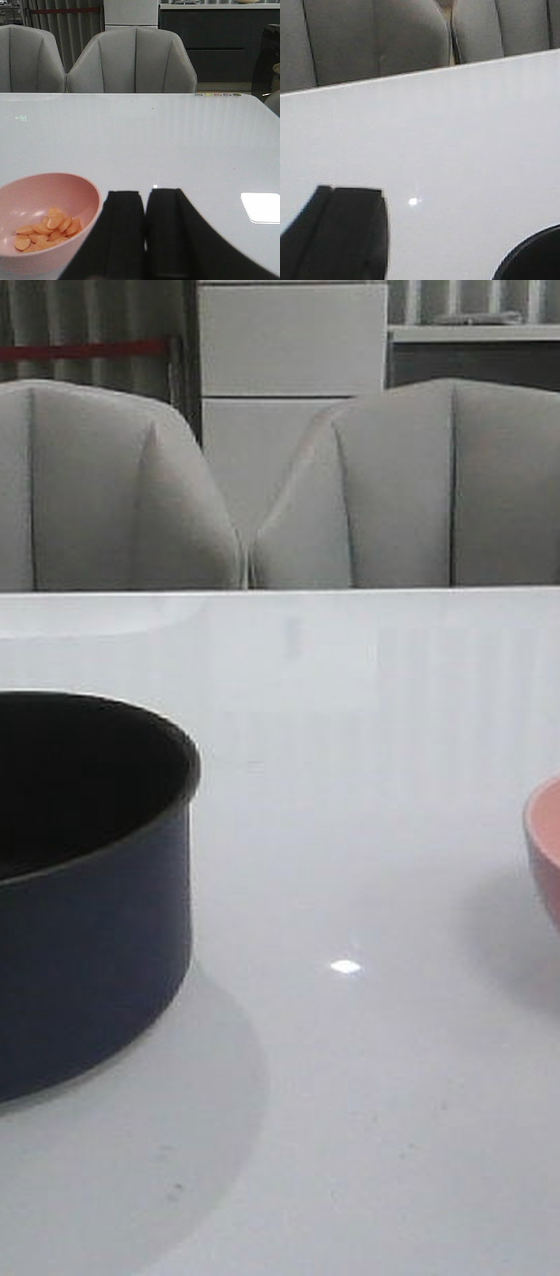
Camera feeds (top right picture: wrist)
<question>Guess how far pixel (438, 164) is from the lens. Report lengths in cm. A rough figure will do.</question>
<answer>roughly 69 cm</answer>
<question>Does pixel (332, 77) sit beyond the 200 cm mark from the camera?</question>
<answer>no</answer>
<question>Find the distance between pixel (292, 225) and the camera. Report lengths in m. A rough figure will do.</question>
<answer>roughly 0.10 m</answer>
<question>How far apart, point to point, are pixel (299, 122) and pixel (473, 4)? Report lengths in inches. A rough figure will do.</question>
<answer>roughly 19 in</answer>
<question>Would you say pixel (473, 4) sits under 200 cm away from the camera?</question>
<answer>yes</answer>
